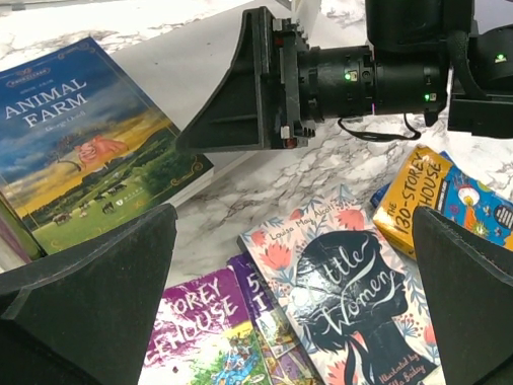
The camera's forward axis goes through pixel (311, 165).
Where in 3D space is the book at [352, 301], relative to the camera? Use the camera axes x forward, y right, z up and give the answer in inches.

(14.7, 1.5, -5.1)

